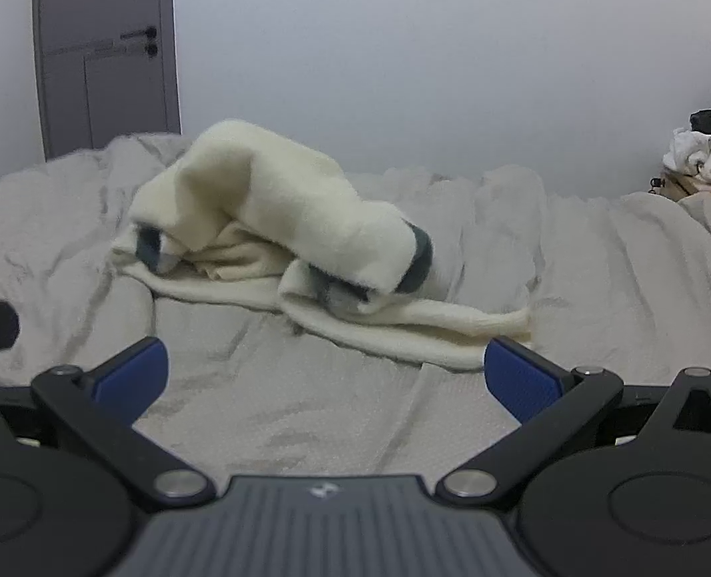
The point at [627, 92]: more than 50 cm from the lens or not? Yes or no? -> Yes.
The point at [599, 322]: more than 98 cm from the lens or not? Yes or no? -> No.
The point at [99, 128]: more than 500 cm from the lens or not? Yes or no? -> No.
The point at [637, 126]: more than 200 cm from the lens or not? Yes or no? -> No.
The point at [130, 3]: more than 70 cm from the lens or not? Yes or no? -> Yes.
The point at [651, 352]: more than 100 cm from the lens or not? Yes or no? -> No.
